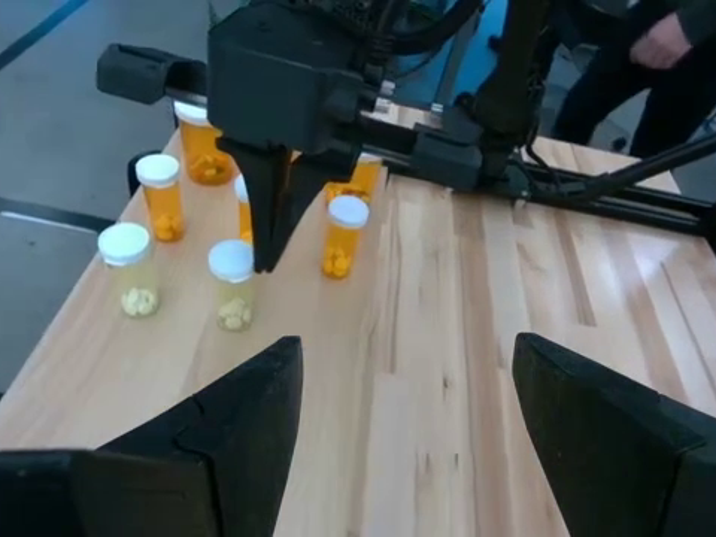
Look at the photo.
For alignment with the yellowish bottle at column 348, row 209, the direction of travel is left.
Along the gripper's pointing direction, the yellowish bottle at column 348, row 209 lies ahead of the fingertips by 21.7 cm.
